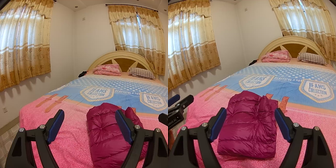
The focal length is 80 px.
The bedspread @ (69, 123) vs the spot at pixel (36, 64): is the first one farther from the camera? -> no
Estimate the camera's range to the spot at pixel (57, 85). Use mm. Digits only. -> 1902
How far back from the lens is the spot at pixel (145, 106) in mm? Digits only. -> 459
Pick the farther one: the spot at pixel (107, 129) or the spot at pixel (117, 82). -> spot at pixel (117, 82)
What's the as-the-crow-flies distance from the spot at pixel (57, 139) to the bedspread @ (69, 123) in mm? Digits only. -> 118
For my depth test, please say which of the spot at pixel (119, 55) and the spot at pixel (57, 139) is the farther object. -> spot at pixel (119, 55)
